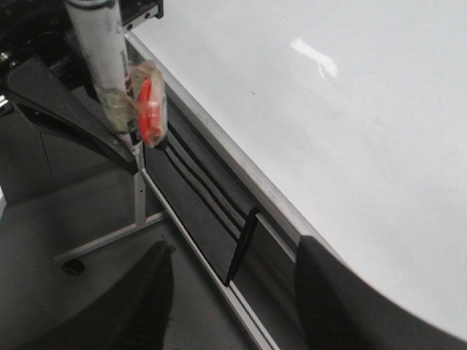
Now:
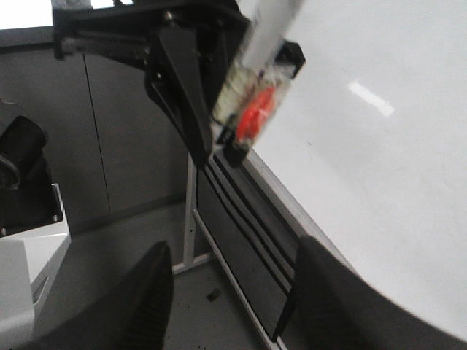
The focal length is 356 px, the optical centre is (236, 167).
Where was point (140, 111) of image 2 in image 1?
hidden
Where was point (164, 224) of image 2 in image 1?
[113, 187]
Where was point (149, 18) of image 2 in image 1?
moved
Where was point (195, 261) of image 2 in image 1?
[148, 221]
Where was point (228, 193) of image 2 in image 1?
[175, 149]
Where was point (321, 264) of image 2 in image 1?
on the gripper
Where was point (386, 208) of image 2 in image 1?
[323, 151]
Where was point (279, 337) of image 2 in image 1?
[231, 281]
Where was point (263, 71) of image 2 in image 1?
moved
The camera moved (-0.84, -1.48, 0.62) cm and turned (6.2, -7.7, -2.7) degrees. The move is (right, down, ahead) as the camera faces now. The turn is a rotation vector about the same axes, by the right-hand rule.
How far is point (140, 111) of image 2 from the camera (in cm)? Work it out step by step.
Same point in image 1: hidden, so can't triangulate
Depth ≈ 111.0 cm
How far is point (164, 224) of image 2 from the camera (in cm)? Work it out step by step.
Same point in image 1: (113, 187)
Lens distortion: small
With the camera's turn undone = (113, 187) rotated by (-6.2, 7.7, 2.7) degrees = (162, 220)
Disparity in y = 220 − 224 = -4 px, too small to triangulate
Depth ≈ 145.6 cm
